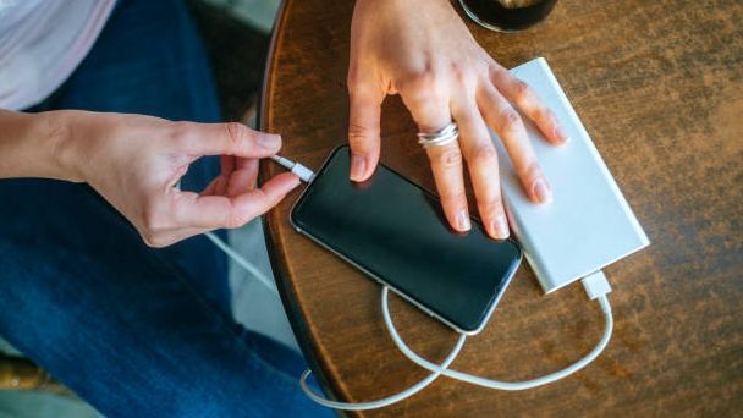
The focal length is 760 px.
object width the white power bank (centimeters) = 7.1
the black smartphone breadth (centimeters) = 6.6
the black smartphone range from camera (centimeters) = 49.3
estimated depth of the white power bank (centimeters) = 48.4
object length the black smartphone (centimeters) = 14.2
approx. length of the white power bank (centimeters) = 14.0
